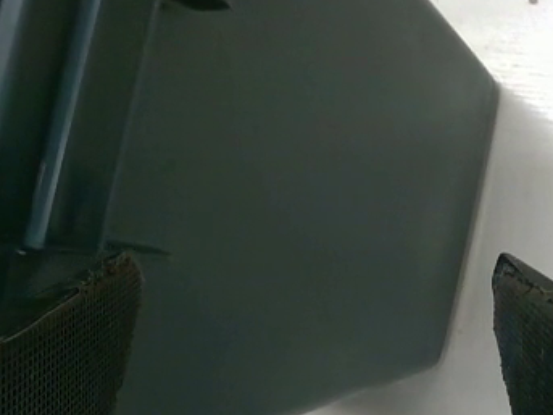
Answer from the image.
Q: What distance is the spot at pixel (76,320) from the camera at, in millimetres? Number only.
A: 118
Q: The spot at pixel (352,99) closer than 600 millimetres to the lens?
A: yes
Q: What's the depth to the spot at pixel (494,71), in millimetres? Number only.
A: 427
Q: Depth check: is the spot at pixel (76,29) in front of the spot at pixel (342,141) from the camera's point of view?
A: yes
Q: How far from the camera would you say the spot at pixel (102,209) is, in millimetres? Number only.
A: 157
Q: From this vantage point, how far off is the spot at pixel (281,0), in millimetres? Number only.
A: 218
